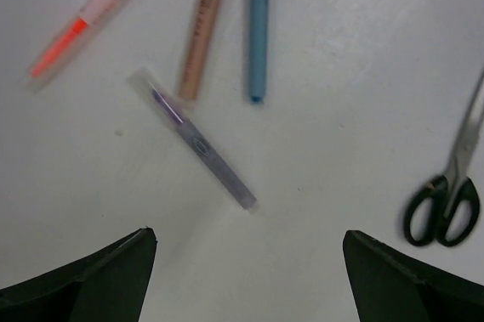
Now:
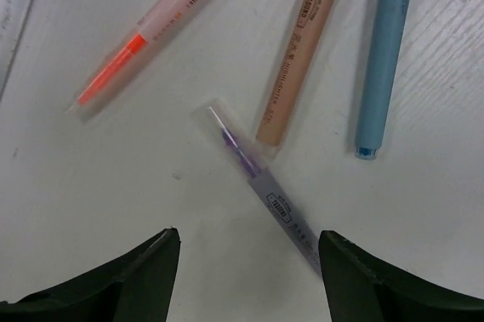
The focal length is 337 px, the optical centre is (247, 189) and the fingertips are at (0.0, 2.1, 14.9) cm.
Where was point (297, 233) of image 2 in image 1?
[217, 166]
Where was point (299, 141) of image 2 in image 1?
[210, 96]
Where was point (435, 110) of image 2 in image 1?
[296, 68]
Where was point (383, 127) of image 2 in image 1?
[265, 81]
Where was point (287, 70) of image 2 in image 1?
[195, 44]
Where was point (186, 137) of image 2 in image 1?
[124, 99]
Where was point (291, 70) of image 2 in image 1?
[198, 44]
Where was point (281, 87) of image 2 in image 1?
[193, 56]
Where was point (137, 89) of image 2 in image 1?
[81, 63]
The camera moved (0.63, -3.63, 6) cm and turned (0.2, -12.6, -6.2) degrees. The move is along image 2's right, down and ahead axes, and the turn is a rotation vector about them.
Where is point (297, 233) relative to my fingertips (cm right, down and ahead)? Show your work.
In image 1: (217, 166)
Lens distortion: small
Without the rotation = (217, 166) rotated by (-0.2, 12.6, 6.2) degrees = (294, 168)
Shift in y = 168 - 233 = -65 px
Pixels from centre = 168 - 189 = -21 px
Depth = (focal length * move down - pixels from centre * move ahead) / shift = (337 * (-3.63) - (-21) * 6) / (-65) = (-1223.31 - (-126)) / (-65) = -1097.31 / (-65) = 16.9 cm
Right of the camera = (x - centre x) * depth / focal length = (297 - 247) * 16.9 / 337 = 2.5 cm
Down from the camera = (y - centre y) * depth / focal length = (233 - 189) * 16.9 / 337 = 2.2 cm
From the fingertips = (right, down, depth) - fingertips = (2.5, 2.2, 16.9) - (0.0, 2.1, 14.9) = (2.5, 0.1, 2.0) cm
Between the fingers? maybe
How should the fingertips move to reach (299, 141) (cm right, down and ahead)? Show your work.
In image 1: (210, 96)
Lens distortion: small
Without the rotation = (210, 96) rotated by (-0.2, 12.6, 6.2) degrees = (295, 98)
Shift in y = 98 - 141 = -43 px
Pixels from centre = 98 - 189 = -91 px
Depth = (focal length * move down - pixels from centre * move ahead) / shift = (337 * (-3.63) - (-91) * 6) / (-43) = (-1223.31 - (-546)) / (-43) = -677.31 / (-43) = 15.8 cm
Right of the camera = (x - centre x) * depth / focal length = (299 - 247) * 15.8 / 337 = 2.4 cm
Down from the camera = (y - centre y) * depth / focal length = (141 - 189) * 15.8 / 337 = -2.3 cm
From the fingertips = (right, down, depth) - fingertips = (2.4, -2.3, 15.8) - (0.0, 2.1, 14.9) = (2.4, -4.4, 0.9) cm
Between the fingers? no
